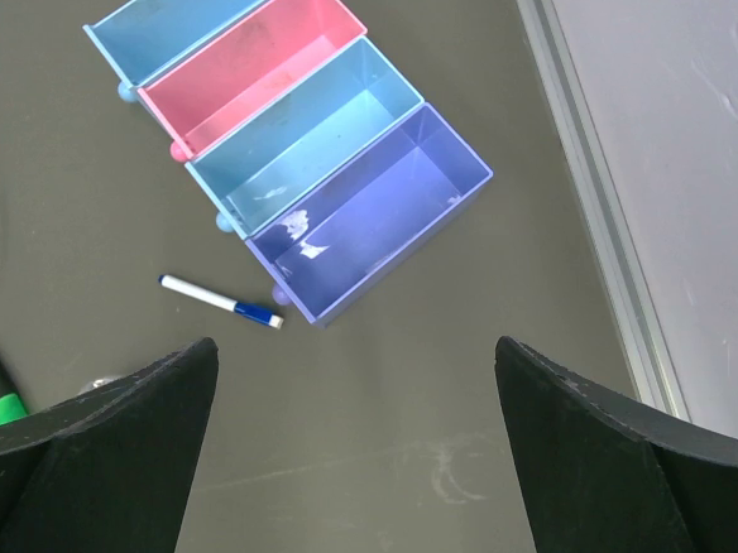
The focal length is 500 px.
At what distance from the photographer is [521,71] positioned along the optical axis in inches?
17.69

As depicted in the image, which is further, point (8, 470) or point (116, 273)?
point (116, 273)

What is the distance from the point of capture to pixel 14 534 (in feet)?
0.205

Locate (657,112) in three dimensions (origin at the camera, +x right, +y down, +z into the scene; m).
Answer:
(0.225, -0.127, 0.383)

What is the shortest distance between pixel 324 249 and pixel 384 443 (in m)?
0.164

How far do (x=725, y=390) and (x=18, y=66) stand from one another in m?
0.676

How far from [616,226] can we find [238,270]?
33.7cm

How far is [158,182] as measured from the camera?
437 mm

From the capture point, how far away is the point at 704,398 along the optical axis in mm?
398

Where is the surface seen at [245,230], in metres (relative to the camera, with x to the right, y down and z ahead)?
(-0.088, -0.033, 0.354)

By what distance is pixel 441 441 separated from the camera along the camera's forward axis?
386 millimetres

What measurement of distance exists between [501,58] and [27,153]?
1.451ft

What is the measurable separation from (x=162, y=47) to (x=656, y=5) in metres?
0.404

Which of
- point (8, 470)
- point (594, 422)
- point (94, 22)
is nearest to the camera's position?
point (8, 470)

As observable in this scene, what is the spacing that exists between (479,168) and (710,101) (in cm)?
15.5

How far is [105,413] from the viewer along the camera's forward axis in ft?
0.285

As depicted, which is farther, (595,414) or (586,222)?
(586,222)

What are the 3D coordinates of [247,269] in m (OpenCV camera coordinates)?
(-0.103, -0.006, 0.418)

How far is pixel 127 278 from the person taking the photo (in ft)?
1.378

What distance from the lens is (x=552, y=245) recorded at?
0.415 metres

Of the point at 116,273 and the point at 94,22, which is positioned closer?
the point at 116,273

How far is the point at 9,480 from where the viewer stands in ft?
0.201

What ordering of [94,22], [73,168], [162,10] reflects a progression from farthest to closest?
[94,22], [73,168], [162,10]
